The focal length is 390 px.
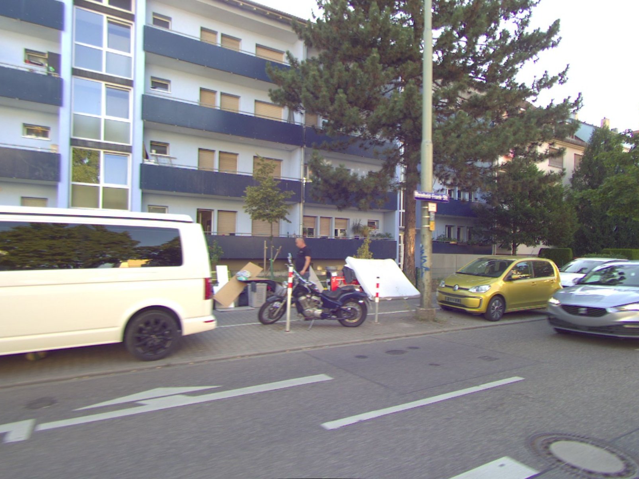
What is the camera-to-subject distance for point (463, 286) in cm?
940

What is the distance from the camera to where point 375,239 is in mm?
22429

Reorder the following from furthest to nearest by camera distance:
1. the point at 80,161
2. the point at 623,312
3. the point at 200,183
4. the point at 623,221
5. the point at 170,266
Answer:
1. the point at 623,221
2. the point at 80,161
3. the point at 200,183
4. the point at 623,312
5. the point at 170,266

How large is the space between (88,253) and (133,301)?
32.2 inches

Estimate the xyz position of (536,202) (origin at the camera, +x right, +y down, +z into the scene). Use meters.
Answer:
(12.61, -2.05, 22.73)

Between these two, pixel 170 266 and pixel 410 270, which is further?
pixel 410 270

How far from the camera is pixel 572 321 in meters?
8.30

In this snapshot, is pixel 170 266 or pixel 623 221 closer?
pixel 170 266

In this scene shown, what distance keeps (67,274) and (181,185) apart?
12.7 meters

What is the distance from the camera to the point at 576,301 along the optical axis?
25.2 feet

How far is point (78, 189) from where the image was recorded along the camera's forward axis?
16086 mm

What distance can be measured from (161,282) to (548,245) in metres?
27.9

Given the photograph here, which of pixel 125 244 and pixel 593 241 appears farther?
pixel 593 241

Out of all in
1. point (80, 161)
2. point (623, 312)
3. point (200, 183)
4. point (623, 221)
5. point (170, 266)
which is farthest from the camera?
point (623, 221)

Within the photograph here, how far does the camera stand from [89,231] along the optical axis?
5183mm

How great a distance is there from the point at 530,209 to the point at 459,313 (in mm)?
15178

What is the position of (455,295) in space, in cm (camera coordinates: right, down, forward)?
(326, 128, 943)

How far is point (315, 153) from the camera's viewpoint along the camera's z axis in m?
11.7

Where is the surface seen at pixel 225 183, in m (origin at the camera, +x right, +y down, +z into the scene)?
(-4.30, -2.47, 17.96)

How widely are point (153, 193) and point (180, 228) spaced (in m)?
13.0

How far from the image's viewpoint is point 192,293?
5.80 meters

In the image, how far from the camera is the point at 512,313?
32.2ft

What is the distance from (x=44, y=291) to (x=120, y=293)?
84 cm
